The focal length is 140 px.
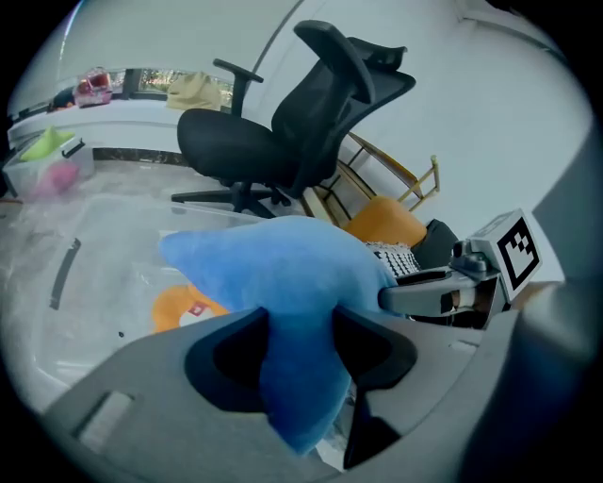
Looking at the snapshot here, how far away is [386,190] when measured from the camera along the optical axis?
3.593 feet

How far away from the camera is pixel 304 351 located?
79 millimetres

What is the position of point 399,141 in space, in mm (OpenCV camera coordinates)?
(833, -858, 933)

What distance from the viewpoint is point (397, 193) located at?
1032 millimetres

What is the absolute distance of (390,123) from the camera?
3.149 ft

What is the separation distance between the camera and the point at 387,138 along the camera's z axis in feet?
3.306

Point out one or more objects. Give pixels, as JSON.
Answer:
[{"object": "blue star pillow", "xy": [283, 264]}]

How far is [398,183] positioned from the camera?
3.345 ft

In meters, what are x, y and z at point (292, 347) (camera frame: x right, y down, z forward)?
(-0.006, 0.068, 0.080)

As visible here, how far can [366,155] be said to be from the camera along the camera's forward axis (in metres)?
1.207

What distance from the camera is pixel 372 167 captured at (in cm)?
115.9
